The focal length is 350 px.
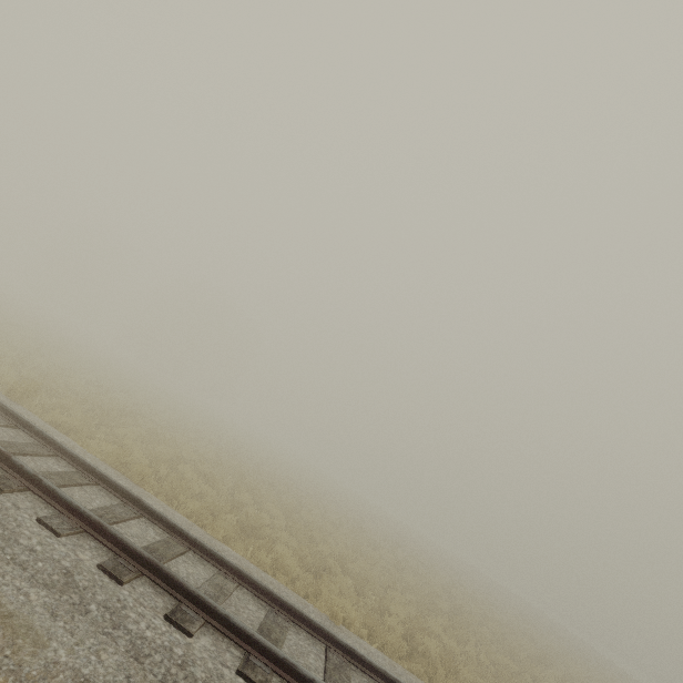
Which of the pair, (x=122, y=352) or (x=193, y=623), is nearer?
(x=193, y=623)

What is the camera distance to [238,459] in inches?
856

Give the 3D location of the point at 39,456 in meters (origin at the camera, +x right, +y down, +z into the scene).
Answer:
(-5.53, 2.11, 6.42)

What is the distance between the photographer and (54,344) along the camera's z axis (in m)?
23.4

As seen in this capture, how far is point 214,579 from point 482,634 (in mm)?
12716

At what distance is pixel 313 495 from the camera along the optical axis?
81.8 feet

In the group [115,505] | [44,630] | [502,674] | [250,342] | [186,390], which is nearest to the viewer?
[44,630]

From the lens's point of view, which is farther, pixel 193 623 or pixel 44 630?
pixel 193 623

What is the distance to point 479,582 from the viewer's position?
31.7 meters

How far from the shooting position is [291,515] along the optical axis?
14678 millimetres

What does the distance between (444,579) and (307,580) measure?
632 inches

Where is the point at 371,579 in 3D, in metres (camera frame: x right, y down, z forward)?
(1.07, 8.51, 12.63)

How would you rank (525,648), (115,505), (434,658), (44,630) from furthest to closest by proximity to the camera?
(525,648) > (434,658) > (115,505) > (44,630)

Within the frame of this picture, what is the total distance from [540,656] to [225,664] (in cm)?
1724

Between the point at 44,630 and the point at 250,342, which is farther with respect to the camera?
the point at 250,342

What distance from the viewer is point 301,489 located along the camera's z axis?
2528 centimetres

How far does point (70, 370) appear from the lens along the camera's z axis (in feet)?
56.9

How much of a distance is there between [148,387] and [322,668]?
30.6 metres

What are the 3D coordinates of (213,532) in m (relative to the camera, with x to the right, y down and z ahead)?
(-3.01, 4.50, 8.26)
